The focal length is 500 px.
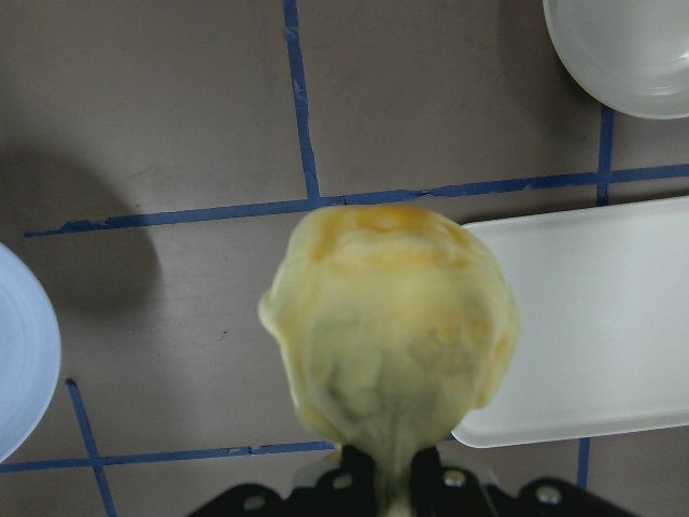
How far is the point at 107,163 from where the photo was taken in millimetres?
406

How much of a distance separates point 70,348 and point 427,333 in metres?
0.424

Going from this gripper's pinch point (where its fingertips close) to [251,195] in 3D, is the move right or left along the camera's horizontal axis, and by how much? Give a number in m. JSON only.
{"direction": "left", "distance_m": 0.091}

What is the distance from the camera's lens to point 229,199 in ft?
1.363

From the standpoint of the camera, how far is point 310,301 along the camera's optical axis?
0.152m

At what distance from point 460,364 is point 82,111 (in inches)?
14.84

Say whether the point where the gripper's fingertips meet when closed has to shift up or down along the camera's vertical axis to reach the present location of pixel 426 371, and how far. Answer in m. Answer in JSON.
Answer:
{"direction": "up", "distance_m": 0.026}

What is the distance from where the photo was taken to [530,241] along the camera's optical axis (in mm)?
422

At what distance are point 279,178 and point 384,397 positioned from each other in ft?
0.979

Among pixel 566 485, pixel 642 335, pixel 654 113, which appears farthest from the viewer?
pixel 642 335

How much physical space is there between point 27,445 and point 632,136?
24.47 inches

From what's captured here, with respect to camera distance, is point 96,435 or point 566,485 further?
point 96,435

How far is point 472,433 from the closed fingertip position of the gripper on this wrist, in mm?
355

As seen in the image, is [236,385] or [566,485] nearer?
[566,485]

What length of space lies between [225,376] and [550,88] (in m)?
0.371

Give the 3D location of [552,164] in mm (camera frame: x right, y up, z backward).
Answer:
(166, 76, -405)

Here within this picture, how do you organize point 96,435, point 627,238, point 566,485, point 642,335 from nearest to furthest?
point 566,485 → point 627,238 → point 642,335 → point 96,435

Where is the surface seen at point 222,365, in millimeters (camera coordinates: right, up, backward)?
(-115, -99, -464)

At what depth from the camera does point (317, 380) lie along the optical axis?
0.143m

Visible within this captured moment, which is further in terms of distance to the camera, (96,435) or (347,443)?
(96,435)

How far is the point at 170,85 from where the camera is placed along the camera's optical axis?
0.388 meters

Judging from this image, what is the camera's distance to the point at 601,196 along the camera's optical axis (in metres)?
0.413

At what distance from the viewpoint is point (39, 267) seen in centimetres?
43.4

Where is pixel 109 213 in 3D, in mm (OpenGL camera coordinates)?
(-199, 37, -419)

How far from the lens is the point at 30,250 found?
1.409ft

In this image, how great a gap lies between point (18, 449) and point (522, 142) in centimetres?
55.5

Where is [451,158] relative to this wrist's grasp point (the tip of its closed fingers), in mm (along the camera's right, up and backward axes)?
(73, 138, -243)
